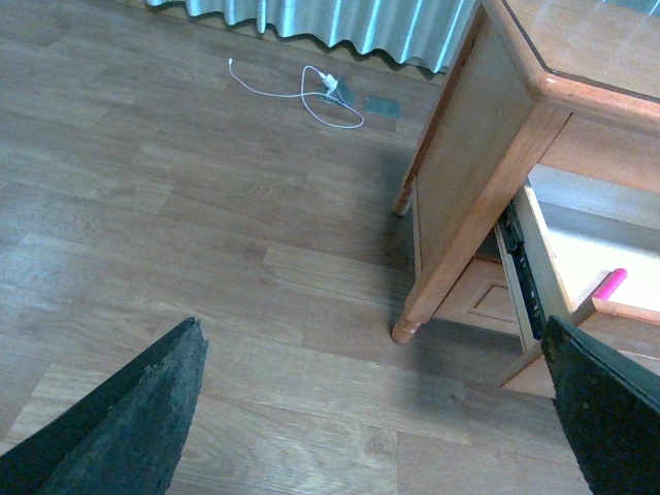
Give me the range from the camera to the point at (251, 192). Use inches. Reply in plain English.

From the viewpoint of this photo, the point at (251, 192) is 37.4 inches away.

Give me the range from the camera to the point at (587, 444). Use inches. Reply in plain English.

From the viewpoint of this photo, the point at (587, 444) is 3.3 inches away.

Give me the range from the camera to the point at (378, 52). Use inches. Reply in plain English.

From the viewpoint of this photo, the point at (378, 52) is 61.5 inches away.

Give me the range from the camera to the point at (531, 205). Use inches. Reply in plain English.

From the viewpoint of this photo, the point at (531, 205) is 17.7 inches away.

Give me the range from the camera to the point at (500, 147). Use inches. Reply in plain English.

From the viewpoint of this photo, the point at (500, 147) is 17.6 inches away.

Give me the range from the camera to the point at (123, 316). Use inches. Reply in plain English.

From the viewpoint of this photo, the point at (123, 316) is 26.8 inches away.

